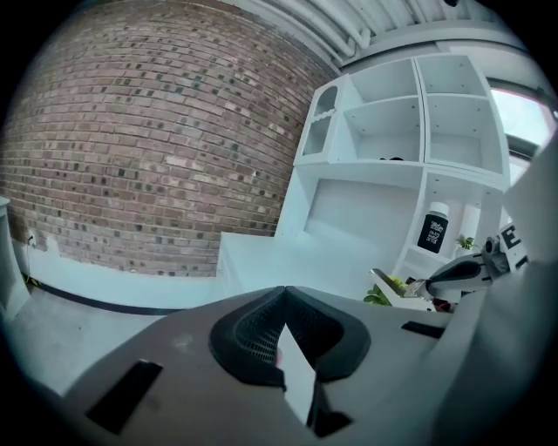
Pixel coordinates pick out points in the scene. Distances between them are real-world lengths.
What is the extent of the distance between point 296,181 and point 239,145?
1.379ft

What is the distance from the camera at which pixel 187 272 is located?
29.69 inches

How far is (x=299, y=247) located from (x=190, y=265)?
73.3 centimetres

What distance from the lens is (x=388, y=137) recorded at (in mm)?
534

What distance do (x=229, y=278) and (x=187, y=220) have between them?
0.471 m

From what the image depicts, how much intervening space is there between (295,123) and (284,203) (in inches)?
24.44

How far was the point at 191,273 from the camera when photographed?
774 mm

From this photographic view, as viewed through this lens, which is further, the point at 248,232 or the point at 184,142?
the point at 248,232

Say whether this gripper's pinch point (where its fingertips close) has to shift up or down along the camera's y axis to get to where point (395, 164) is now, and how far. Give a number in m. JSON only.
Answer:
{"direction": "up", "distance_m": 0.254}

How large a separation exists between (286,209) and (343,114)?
0.653 m

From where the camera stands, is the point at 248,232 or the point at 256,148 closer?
the point at 256,148

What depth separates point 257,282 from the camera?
1.247 feet

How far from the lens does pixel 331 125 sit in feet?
1.869

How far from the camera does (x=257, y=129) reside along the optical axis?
2.399 ft

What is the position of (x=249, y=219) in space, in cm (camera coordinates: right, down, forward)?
(-22.1, -2.7, 90.0)

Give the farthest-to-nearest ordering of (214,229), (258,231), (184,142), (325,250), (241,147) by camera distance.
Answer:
(258,231) → (325,250) → (214,229) → (241,147) → (184,142)

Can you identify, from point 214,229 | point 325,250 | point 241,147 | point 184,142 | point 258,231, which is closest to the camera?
point 184,142

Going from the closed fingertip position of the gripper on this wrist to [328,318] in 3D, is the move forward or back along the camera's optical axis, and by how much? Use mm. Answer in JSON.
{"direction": "back", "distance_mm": 54}

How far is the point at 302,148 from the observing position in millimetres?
756

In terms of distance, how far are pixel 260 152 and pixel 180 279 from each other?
39.63 inches

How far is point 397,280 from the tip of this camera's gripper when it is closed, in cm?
36.7

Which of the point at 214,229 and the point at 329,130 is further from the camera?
the point at 214,229

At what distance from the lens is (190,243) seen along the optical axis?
72.7cm

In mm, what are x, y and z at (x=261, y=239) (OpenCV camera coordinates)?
(-122, 102, 775)

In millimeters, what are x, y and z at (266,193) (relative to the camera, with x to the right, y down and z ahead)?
(-108, -205, 909)

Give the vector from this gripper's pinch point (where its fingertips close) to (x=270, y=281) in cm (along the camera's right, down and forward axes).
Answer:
(-4.3, 13.6, 29.3)

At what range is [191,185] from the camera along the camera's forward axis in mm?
642
